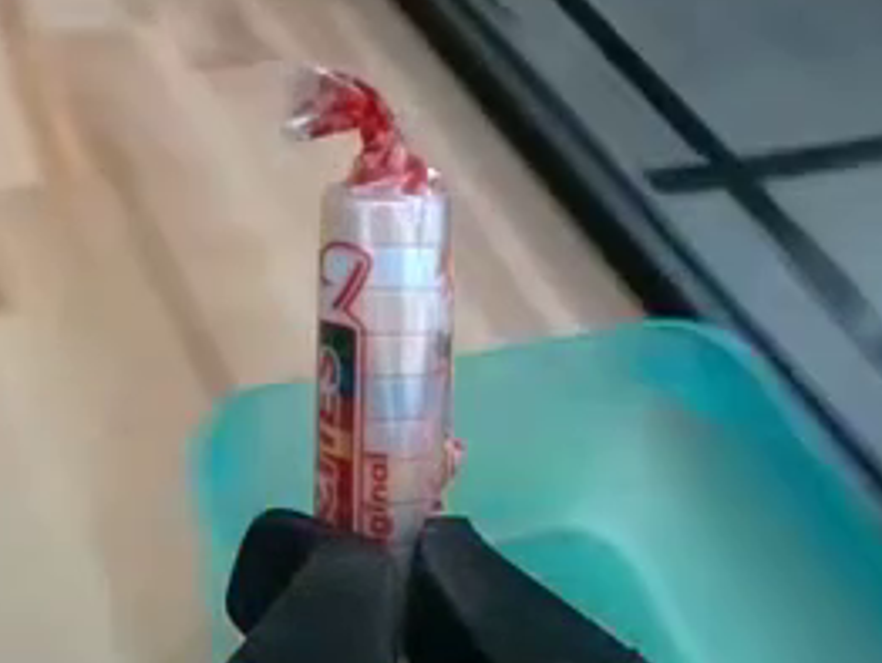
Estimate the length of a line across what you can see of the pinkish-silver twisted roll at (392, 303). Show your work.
Real size ≈ 1.3 cm
Edge pixels: (319, 308), (450, 300)
Apparent size = √((450 - 319)² + (308 - 300)²) = 131 px
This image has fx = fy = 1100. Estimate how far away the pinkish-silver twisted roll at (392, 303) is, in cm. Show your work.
Distance from the camera = focal length × real size / apparent size = 1100 × 1.3 / 131 = 10.9 cm
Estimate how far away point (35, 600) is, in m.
0.254
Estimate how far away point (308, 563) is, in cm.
9.5
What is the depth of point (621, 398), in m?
0.254
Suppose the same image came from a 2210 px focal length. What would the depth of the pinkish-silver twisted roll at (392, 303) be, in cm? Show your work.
Distance from the camera = focal length × real size / apparent size = 2210 × 1.3 / 131 = 21.9 cm
